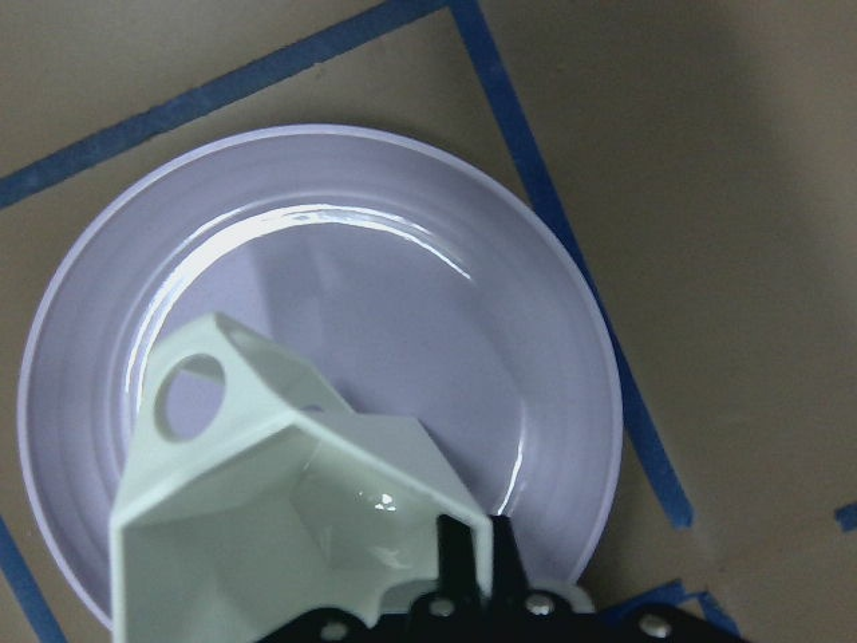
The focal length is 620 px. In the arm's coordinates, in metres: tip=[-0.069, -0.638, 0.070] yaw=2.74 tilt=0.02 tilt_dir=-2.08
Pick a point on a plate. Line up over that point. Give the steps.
Plate: at (355, 244)
Going straight down, the gripper lands at: (466, 465)
Gap right in the picture: about -0.038 m
Gap up in the picture: about 0.081 m
Picture right, in the arm's axes = (cos(yaw), sin(yaw)) = (cos(2.74), sin(2.74)) = (-0.920, 0.391)
Picture up, in the arm's axes = (-sin(yaw), cos(yaw)) = (-0.391, -0.920)
Move = gap right * picture right + gap up * picture up = -0.038 * (-0.920, 0.391) + 0.081 * (-0.391, -0.920) = (0.003, -0.089) m
Target = tip + move = (-0.069, -0.638) + (0.003, -0.089) = (-0.066, -0.727) m
Distance to move = sqrt(0.003^2 + (-0.089)^2) = 0.089 m
Lined up before moving (within 0.02 m)? 0.089 >= 0.02, so no
